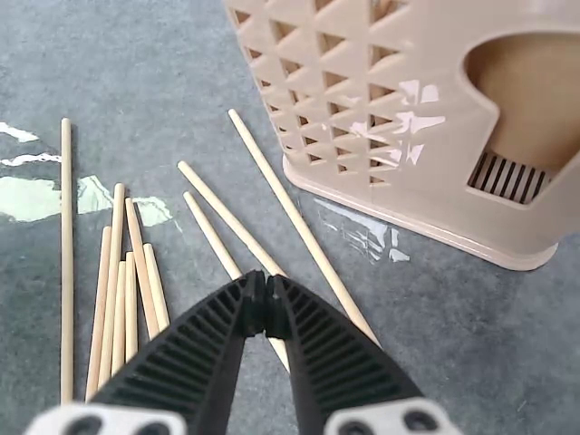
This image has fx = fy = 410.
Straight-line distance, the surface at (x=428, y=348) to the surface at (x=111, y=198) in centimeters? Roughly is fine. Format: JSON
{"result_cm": 19}
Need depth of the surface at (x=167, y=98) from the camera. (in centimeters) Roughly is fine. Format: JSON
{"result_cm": 27}
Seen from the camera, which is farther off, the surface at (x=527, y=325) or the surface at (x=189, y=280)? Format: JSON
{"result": "surface at (x=189, y=280)"}
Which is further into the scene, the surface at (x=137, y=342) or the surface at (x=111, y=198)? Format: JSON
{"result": "surface at (x=111, y=198)"}
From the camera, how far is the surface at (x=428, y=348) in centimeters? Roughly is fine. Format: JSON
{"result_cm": 19}
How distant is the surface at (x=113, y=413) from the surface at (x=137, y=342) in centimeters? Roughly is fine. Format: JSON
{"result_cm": 15}
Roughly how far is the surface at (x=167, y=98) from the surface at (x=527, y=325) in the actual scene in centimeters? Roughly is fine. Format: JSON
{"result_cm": 24}
